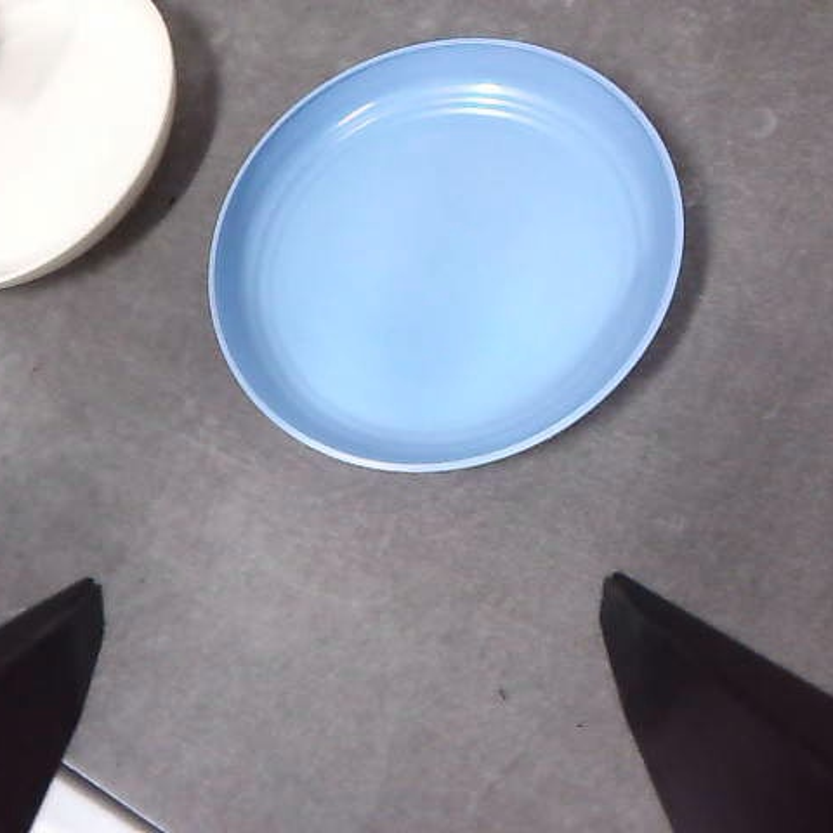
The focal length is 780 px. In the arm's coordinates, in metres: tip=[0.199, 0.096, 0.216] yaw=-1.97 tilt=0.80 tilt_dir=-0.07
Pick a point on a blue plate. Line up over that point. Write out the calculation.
Blue plate: pixel (448, 252)
Spot straight below the gripper: (513, 673)
Error right in the picture ~ -0.015 m
Error up in the picture ~ 0.179 m
Picture right, in the arm's axes = (cos(yaw), sin(yaw)) = (cos(-1.97), sin(-1.97)) = (-0.389, -0.921)
Picture up, in the arm's axes = (-sin(yaw), cos(yaw)) = (0.921, -0.389)
Move = error right * picture right + error up * picture up = -0.015 * (-0.389, -0.921) + 0.179 * (0.921, -0.389) = (0.171, -0.056) m
Goal = tip + move = (0.199, 0.096) + (0.171, -0.056) = (0.370, 0.040) m
Length of the move = sqrt(0.171**2 + (-0.056)**2) = 0.180 m
Lined up before the move (within 0.02 m)? 0.180 >= 0.02, so no
